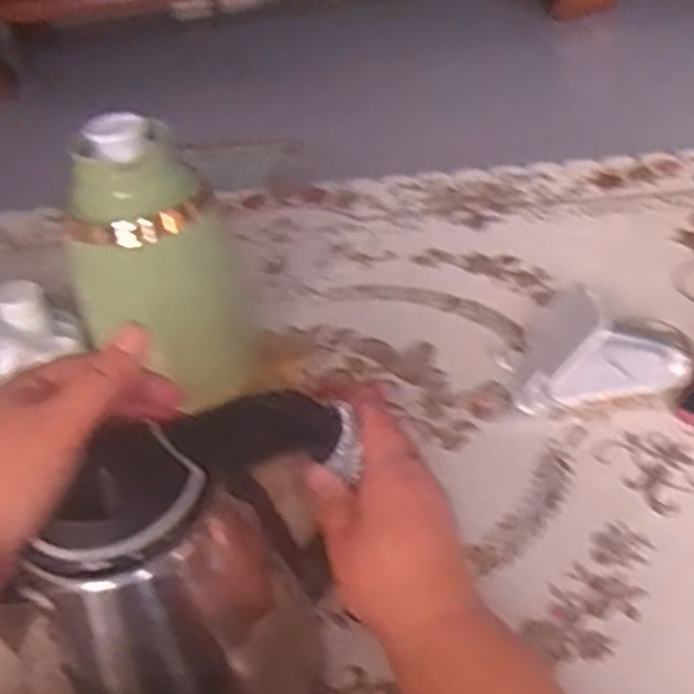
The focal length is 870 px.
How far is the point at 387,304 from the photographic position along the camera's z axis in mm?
808

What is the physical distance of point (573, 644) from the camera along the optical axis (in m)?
0.52

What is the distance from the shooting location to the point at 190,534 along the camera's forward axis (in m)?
0.40

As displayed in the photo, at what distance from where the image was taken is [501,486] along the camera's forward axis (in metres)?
0.62

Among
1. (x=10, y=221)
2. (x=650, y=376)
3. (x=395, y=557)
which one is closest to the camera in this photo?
(x=395, y=557)

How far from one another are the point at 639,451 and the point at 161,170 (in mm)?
398

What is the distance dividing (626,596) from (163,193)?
41.5cm

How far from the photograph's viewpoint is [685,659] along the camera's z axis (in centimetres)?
50.4

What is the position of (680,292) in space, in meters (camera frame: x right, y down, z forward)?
(0.298, -0.049, 0.770)

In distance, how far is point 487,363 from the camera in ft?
2.33

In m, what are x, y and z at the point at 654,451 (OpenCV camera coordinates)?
(0.222, 0.075, 0.626)

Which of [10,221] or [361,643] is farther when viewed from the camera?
[10,221]

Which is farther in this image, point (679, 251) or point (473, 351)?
point (679, 251)

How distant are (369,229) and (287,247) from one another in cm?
9.0

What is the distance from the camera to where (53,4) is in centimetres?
243.7

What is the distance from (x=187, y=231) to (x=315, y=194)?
12.70 inches

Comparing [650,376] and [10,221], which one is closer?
[650,376]

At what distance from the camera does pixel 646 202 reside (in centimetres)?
89.3

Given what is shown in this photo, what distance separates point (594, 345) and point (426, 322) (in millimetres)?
178

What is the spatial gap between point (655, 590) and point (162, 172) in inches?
17.01

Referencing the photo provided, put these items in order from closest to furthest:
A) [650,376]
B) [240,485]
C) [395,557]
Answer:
[395,557] < [240,485] < [650,376]

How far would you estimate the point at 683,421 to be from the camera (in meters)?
0.64

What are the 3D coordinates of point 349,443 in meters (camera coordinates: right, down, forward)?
(0.001, 0.053, 0.474)
